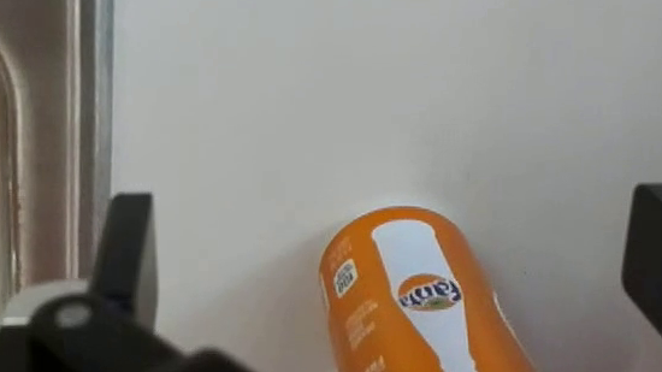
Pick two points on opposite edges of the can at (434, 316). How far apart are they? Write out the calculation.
True size ≈ 5.3 cm
Endpoints: (331, 342), (496, 301)
Apparent size = √((496 - 331)² + (342 - 301)²) = 170 px
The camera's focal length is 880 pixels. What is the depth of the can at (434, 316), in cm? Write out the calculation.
Depth = focal length · true size / apparent size = 880 · 5.3 / 170 = 27.4 cm
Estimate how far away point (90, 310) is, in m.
0.114
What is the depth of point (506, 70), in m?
0.297
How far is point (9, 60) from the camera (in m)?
0.289
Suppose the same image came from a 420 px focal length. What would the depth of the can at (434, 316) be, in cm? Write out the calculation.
Depth = focal length · true size / apparent size = 420 · 5.3 / 170 = 13.1 cm
